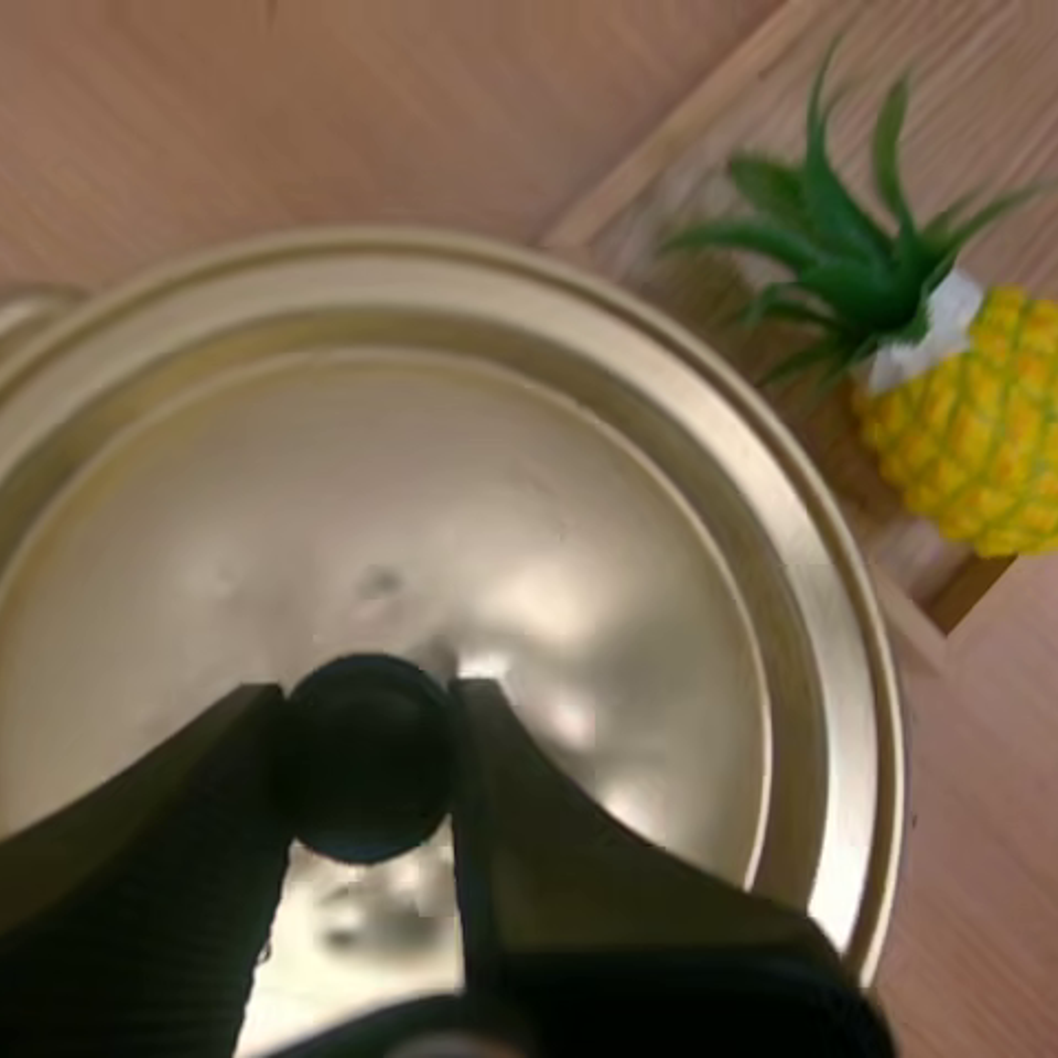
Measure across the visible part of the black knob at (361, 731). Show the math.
Actual size ≈ 3.0 cm
Endpoints: (361, 655), (361, 865)
Size in pixels = 865 − 655 = 210 px
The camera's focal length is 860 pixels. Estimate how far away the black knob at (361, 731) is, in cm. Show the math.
Distance = focal length × actual size / size in pixels = 860 × 3.0 / 210 = 12.3 cm
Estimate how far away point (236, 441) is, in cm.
14.9
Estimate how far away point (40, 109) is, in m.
0.222
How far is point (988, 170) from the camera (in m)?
0.251
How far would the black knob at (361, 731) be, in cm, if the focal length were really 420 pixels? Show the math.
Distance = focal length × actual size / size in pixels = 420 × 3.0 / 210 = 6.0 cm
